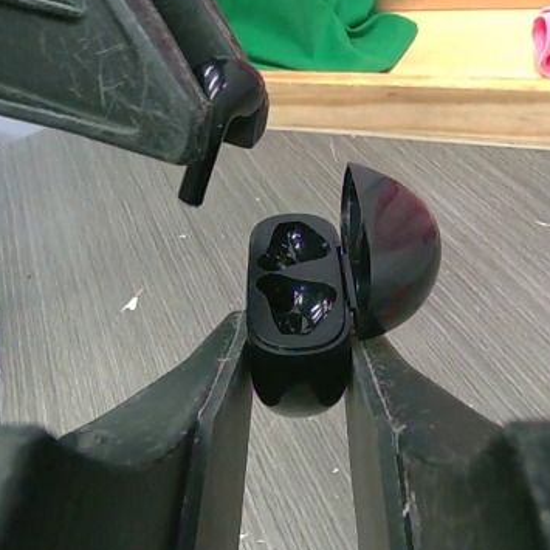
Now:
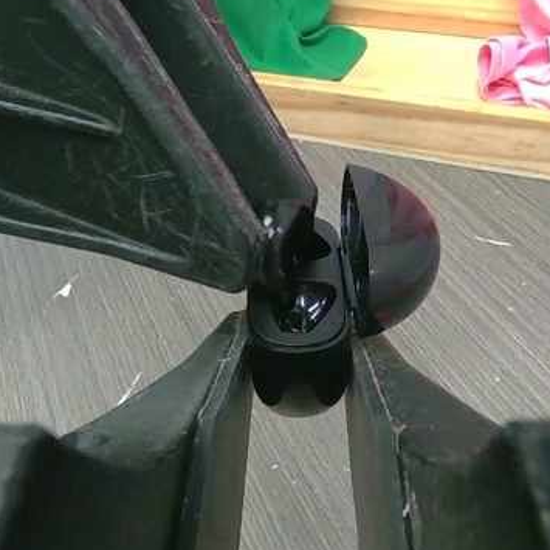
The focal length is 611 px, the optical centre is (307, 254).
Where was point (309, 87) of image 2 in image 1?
[356, 82]
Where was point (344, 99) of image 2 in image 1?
[392, 91]
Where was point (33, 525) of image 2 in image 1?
on the gripper
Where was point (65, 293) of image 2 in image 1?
[132, 306]
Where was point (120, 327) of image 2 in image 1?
[183, 337]
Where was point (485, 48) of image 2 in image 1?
[539, 20]
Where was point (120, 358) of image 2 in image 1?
hidden
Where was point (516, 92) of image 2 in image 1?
out of view
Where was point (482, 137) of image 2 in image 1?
[540, 115]
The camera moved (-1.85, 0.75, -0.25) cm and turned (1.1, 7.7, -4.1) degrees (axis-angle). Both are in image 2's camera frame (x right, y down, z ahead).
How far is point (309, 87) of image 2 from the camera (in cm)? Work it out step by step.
Match in image 1: (356, 82)
Lens distortion: small
Corrected for the turn = (356, 82) rotated by (-1.1, -7.7, 4.1) degrees = (285, 96)
Shift in x = 285 - 309 = -24 px
Pixels from centre = 285 - 307 = -22 px
Depth = (focal length × move right - pixels from centre × move ahead) / shift = (611 × (-1.85) - (-22) × (-0.25)) / (-24) = (-1130.35 - 5.5) / (-24) = -1135.85 / (-24) = 47.3 cm
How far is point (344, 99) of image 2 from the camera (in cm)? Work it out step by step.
Match in image 1: (392, 91)
Lens distortion: small
Corrected for the turn = (392, 91) rotated by (-1.1, -7.7, 4.1) degrees = (320, 109)
Shift in x = 320 - 344 = -24 px
Pixels from centre = 320 - 307 = 13 px
Depth = (focal length × move right - pixels from centre × move ahead) / shift = (611 × (-1.85) - 13 × (-0.25)) / (-24) = (-1130.35 - (-3.25)) / (-24) = -1127.1 / (-24) = 47.0 cm
